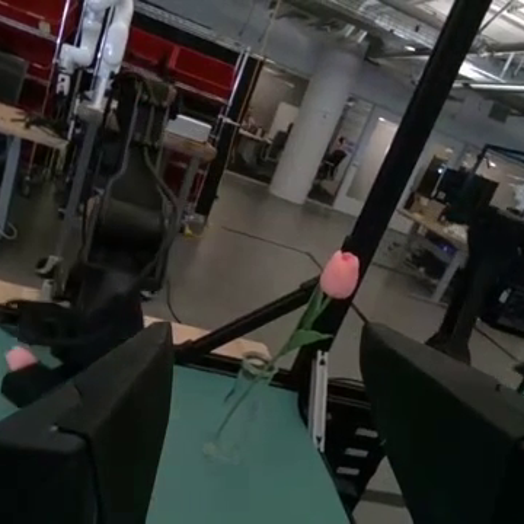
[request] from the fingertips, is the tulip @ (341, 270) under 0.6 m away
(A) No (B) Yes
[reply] B
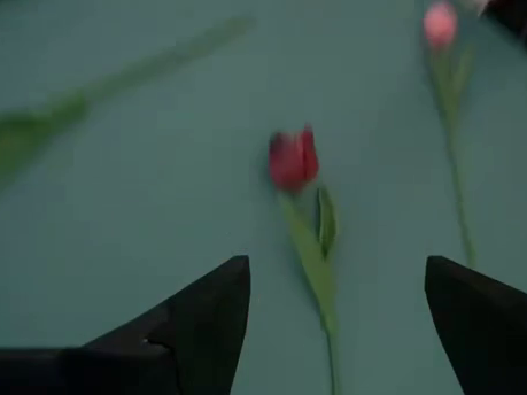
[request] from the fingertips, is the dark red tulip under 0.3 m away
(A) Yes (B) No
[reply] A
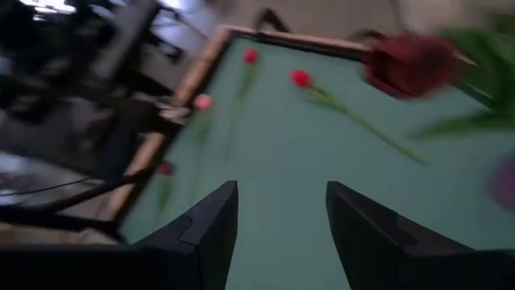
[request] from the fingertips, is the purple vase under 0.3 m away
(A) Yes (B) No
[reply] B
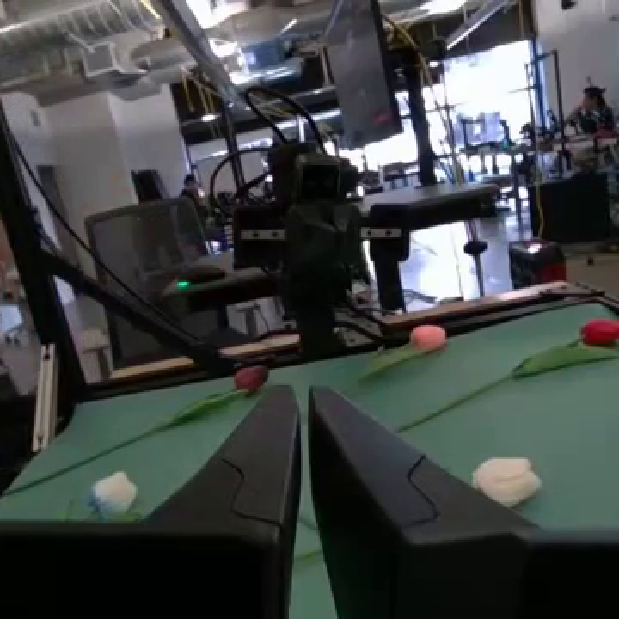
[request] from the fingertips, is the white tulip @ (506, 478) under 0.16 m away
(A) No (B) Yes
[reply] A
